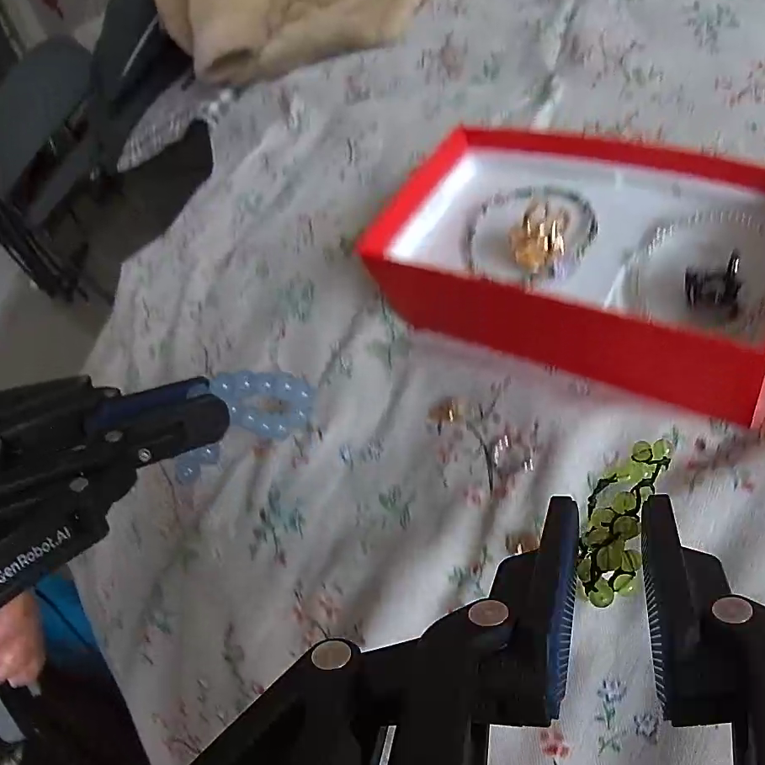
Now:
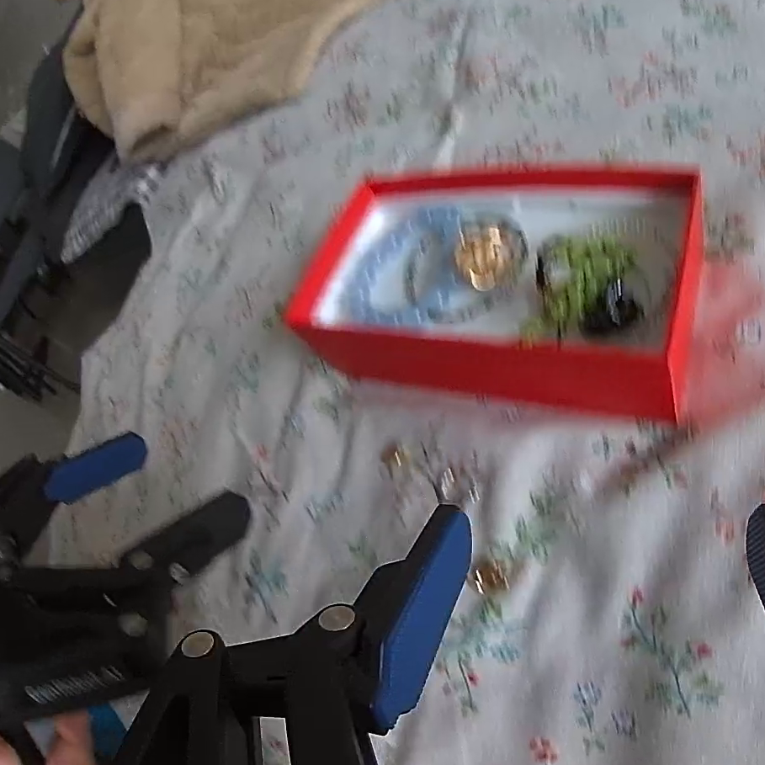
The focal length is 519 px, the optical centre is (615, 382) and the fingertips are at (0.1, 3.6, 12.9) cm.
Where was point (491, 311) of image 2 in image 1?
[579, 279]
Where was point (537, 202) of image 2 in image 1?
[640, 180]
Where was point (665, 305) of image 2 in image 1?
out of view
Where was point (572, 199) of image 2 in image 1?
[678, 184]
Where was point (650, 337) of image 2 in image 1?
[749, 329]
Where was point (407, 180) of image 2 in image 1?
[506, 135]
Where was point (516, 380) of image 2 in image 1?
[595, 354]
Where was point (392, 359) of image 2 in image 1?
[466, 310]
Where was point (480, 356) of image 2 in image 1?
[565, 321]
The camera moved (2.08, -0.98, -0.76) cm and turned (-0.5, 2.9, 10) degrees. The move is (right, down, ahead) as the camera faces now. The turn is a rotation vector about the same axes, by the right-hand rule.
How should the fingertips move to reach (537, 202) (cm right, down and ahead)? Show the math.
In image 1: (640, 180)
Lens distortion: too large to triangulate
Depth ≈ 23.0 cm
Right of the camera ≈ -3.6 cm
Down from the camera ≈ -8.4 cm
From the fingertips = (right, down, depth) - fingertips = (-3.6, -8.4, 23.0) - (0.1, 3.6, 12.9) = (-3.7, -12.0, 10.1) cm
Would the fingertips close on that exact spot? no
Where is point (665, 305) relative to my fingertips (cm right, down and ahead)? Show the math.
In image 1: out of view, so can't triangulate
Depth ≈ 19.3 cm
Right of the camera = (x - centre x) × depth / focal length = (665 - 615) × 19.3 / 519 = 1.9 cm
Down from the camera = (y - centre y) × depth / focal length = (305 - 382) × 19.3 / 519 = -2.9 cm
From the fingertips = (right, down, depth) - fingertips = (1.9, -2.9, 19.3) - (0.1, 3.6, 12.9) = (1.8, -6.5, 6.4) cm
Would the fingertips close on that exact spot? no
